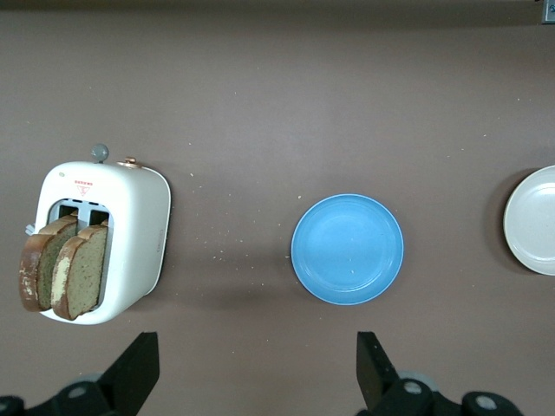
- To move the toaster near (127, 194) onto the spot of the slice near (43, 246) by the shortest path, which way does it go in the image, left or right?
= left
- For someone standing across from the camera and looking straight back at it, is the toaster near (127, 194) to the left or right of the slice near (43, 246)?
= left
